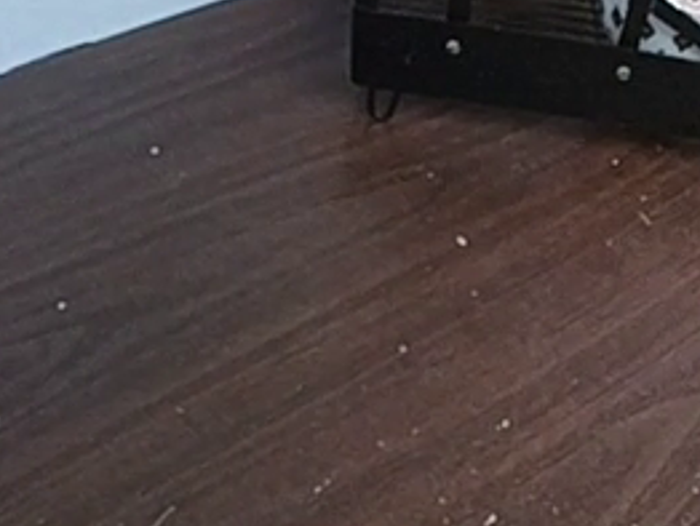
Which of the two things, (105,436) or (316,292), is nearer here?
(105,436)

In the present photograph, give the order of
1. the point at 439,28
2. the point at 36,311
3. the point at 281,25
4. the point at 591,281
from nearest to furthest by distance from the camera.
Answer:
the point at 36,311, the point at 591,281, the point at 439,28, the point at 281,25

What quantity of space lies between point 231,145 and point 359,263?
0.115 metres

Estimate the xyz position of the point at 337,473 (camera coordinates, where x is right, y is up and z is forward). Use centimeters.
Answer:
(-0.5, -8.5, 35.4)

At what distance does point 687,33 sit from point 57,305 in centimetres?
35.6

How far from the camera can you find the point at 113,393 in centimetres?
37.5

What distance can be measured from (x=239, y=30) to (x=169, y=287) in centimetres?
24.1

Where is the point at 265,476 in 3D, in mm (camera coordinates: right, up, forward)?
(-33, -85, 351)

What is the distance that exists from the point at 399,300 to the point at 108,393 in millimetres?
141

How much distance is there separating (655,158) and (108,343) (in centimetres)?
33.1

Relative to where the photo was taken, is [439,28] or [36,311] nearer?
[36,311]

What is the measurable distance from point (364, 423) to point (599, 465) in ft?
0.332

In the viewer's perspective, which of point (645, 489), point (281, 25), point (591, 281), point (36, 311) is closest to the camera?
point (645, 489)

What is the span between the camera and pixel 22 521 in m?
0.327

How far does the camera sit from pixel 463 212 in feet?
1.545

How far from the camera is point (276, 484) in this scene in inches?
13.72

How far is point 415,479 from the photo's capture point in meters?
0.353

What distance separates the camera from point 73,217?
0.454 metres

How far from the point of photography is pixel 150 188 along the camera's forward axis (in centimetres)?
47.2

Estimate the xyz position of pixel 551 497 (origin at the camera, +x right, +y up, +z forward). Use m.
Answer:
(0.082, -0.094, 0.350)

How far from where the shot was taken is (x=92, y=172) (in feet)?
1.577

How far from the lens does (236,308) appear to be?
0.413m
